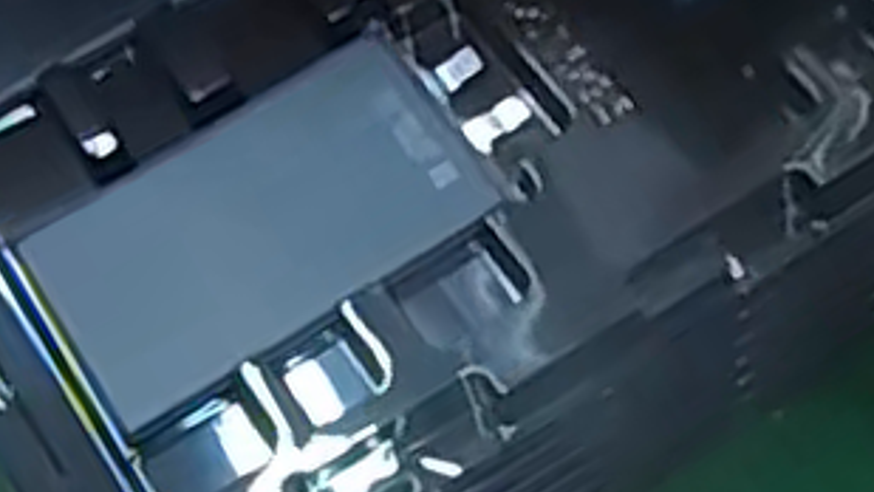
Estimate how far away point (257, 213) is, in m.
0.331
